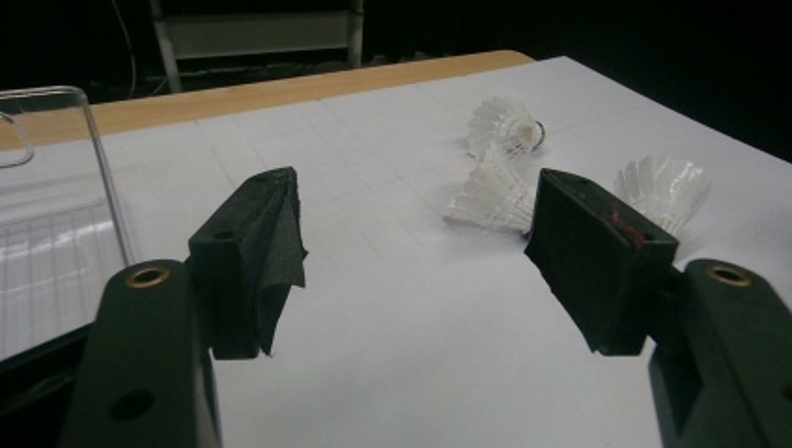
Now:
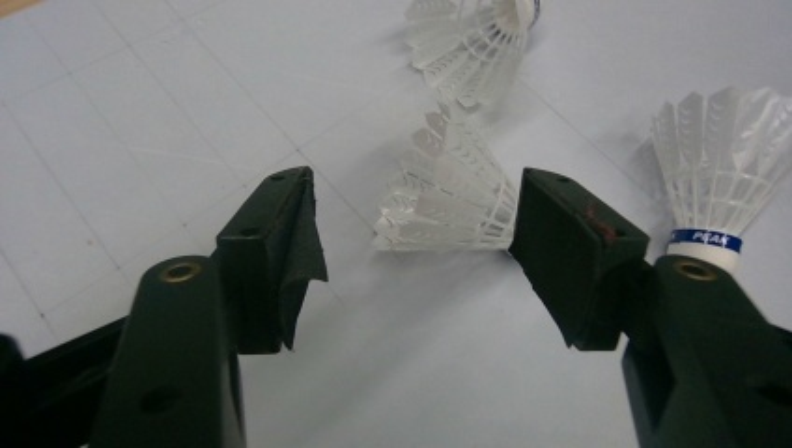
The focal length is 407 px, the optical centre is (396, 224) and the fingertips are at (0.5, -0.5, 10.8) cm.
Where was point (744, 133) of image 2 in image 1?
[675, 180]
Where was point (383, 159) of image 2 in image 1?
[450, 189]
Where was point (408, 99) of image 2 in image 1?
[465, 167]
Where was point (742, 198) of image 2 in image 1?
[676, 215]
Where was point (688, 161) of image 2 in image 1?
[645, 194]
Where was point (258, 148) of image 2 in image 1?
[378, 174]
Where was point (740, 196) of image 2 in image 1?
[675, 214]
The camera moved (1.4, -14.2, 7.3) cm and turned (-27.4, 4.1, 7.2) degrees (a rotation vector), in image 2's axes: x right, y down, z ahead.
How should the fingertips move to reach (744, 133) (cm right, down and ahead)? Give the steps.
Same point in image 1: (675, 180)
Lens distortion: small
With the camera's turn undone = (675, 180) rotated by (27.4, -4.1, -7.2) degrees = (665, -80)
Disparity in y = -80 - 133 = -213 px
Pixels from centre = -80 - 224 = -304 px
Depth = (focal length * move down - pixels from centre * move ahead) / disparity = (407 * (-14.2) - (-304) * 7.3) / (-213) = (-5779.4 - (-2219.2)) / (-213) = -3560.2 / (-213) = 16.7 cm
Right of the camera = (x - centre x) * depth / focal length = (744 - 396) * 16.7 / 407 = 14.3 cm
Down from the camera = (y - centre y) * depth / focal length = (133 - 224) * 16.7 / 407 = -3.7 cm
Offset = (right, down, depth) - fingertips = (14.3, -3.7, 16.7) - (0.5, -0.5, 10.8) = (13.8, -3.2, 5.9) cm
Between the fingers? no
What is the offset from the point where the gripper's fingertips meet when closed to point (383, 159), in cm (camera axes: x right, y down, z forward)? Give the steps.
Same point in image 1: (450, 189)
Lens distortion: small
With the camera's turn undone = (450, 189) rotated by (27.4, -4.1, -7.2) degrees = (408, -38)
Disparity in y = -38 - 159 = -197 px
Pixels from centre = -38 - 224 = -262 px
Depth = (focal length * move down - pixels from centre * move ahead) / disparity = (407 * (-14.2) - (-262) * 7.3) / (-197) = (-5779.4 - (-1912.6)) / (-197) = -3866.8 / (-197) = 19.6 cm
Right of the camera = (x - centre x) * depth / focal length = (383 - 396) * 19.6 / 407 = -0.6 cm
Down from the camera = (y - centre y) * depth / focal length = (159 - 224) * 19.6 / 407 = -3.1 cm
Offset = (right, down, depth) - fingertips = (-0.6, -3.1, 19.6) - (0.5, -0.5, 10.8) = (-1.1, -2.6, 8.8) cm
Between the fingers? no
